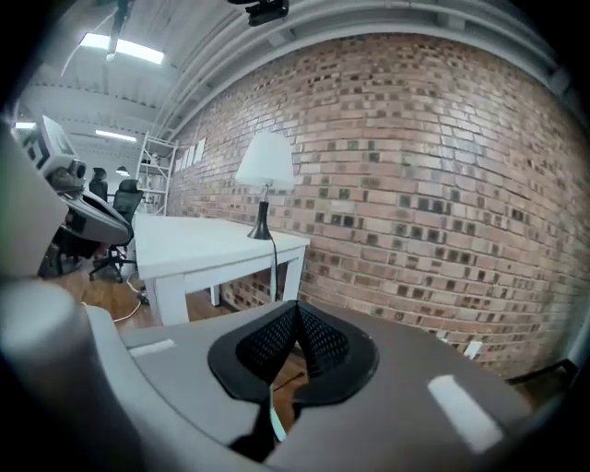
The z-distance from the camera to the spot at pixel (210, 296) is 1155 millimetres.
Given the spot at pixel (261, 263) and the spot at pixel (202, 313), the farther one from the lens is the spot at pixel (202, 313).
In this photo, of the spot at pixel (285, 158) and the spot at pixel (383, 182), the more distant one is the spot at pixel (383, 182).
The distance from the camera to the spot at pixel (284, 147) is 426 millimetres.
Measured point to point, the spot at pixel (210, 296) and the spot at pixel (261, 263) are 1188 millimetres apart.
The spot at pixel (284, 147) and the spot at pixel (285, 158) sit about 43 millimetres from each other.
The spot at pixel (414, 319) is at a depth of 449 millimetres.
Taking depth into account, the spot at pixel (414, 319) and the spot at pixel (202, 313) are 1404 millimetres apart.
